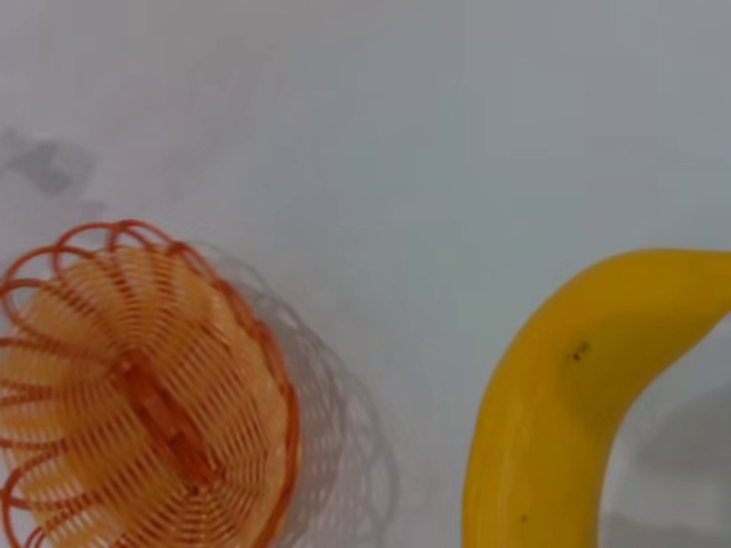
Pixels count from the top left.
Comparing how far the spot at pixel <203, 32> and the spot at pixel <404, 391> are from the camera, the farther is the spot at pixel <203, 32>.
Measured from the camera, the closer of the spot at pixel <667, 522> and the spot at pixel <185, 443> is the spot at pixel <667, 522>.
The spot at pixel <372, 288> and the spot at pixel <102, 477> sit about 140 mm from each other.
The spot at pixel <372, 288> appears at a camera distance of 316 mm.
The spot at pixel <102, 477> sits 294 mm from the camera.
